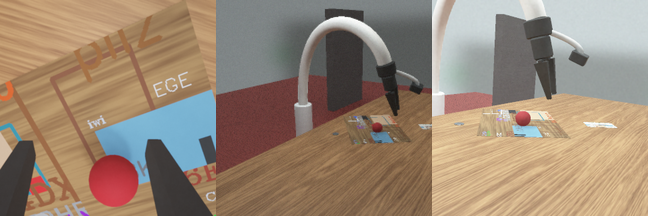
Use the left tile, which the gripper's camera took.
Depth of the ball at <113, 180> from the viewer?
Around 167 millimeters
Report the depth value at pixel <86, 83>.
Around 178 millimeters
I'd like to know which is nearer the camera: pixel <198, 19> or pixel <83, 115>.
Pixel <198, 19>
